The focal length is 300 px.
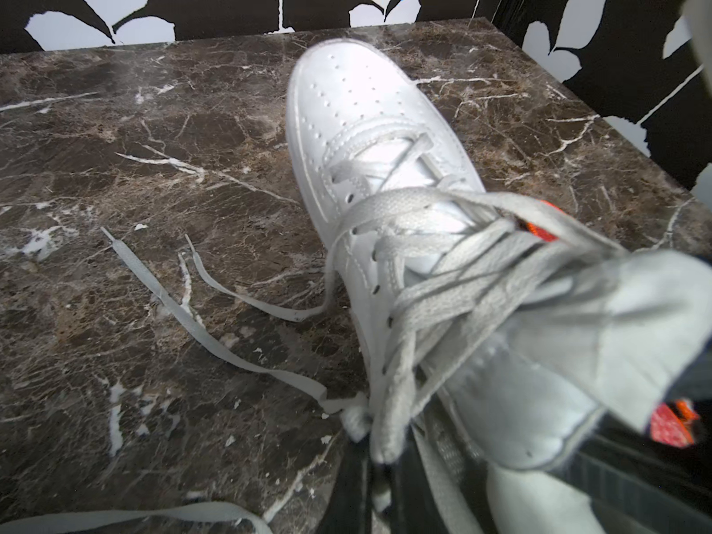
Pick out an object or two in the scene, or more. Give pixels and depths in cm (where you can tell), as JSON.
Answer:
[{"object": "tongue", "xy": [625, 333], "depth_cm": 6.0}, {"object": "laces", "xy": [386, 415]}]

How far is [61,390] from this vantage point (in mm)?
198

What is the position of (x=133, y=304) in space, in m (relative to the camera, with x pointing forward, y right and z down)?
(0.228, -0.160, 0.025)

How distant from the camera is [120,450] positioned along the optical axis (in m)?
0.188

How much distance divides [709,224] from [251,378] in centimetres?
57.7

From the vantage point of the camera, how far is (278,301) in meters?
0.243

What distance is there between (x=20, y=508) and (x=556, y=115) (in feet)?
2.132

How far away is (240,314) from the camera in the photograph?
0.770 feet

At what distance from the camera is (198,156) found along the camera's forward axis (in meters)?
0.300

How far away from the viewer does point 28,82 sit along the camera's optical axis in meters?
0.312

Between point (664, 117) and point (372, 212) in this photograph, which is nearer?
point (372, 212)

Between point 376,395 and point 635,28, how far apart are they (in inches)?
26.84

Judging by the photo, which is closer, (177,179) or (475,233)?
(475,233)

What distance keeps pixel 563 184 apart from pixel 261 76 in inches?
15.79

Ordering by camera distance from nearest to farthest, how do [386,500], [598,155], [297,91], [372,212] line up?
1. [386,500]
2. [372,212]
3. [297,91]
4. [598,155]

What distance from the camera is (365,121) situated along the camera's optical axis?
14.0cm

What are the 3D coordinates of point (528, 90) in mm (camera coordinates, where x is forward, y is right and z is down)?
(464, 282, -270)

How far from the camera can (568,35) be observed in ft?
1.690
